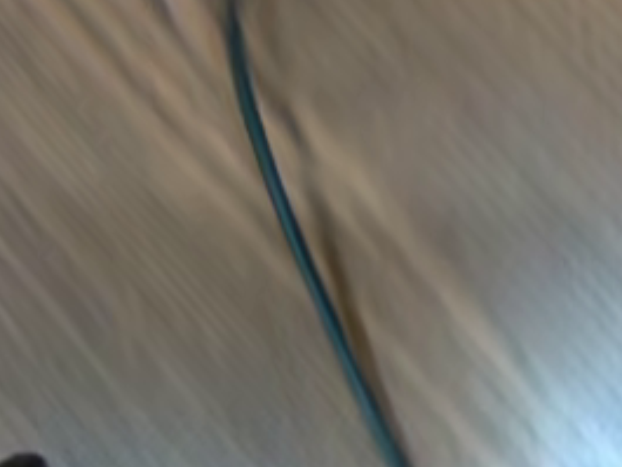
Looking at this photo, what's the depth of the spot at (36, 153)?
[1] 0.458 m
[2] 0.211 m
[2]

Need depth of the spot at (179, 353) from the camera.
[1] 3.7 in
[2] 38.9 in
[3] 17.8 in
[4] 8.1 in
[4]

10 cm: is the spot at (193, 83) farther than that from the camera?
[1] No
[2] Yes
[2]

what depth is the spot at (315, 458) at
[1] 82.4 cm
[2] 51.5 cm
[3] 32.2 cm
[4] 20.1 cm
[4]

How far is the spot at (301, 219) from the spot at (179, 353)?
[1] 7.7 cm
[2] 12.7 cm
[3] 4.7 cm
[3]

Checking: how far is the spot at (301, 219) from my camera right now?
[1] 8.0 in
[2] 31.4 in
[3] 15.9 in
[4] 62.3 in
[1]

